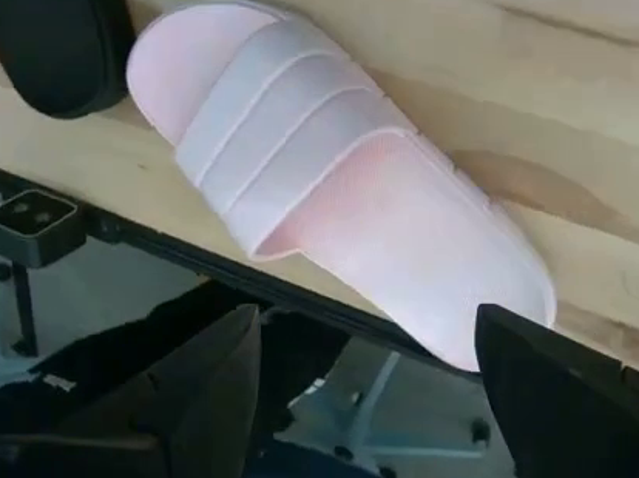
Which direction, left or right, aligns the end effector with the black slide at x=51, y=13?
Pretty sure it's left.
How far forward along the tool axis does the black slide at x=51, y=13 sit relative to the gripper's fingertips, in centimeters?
It's 19.0 cm.
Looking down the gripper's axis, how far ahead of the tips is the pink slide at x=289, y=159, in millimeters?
120 mm in the pointing direction.
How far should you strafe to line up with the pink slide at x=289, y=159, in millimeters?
Estimate: 30 mm to the left.
